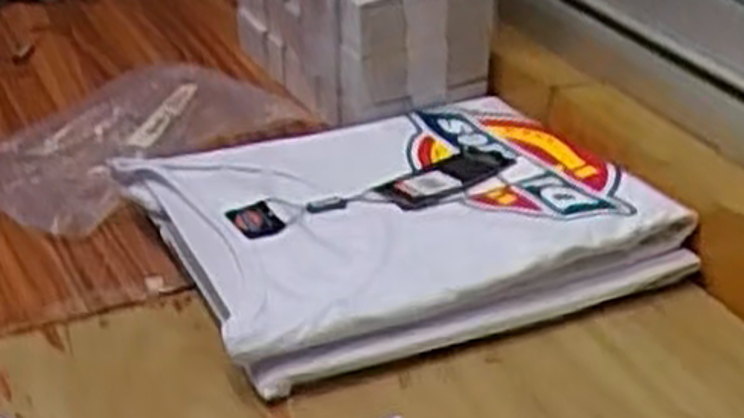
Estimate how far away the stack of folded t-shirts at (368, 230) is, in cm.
83.0
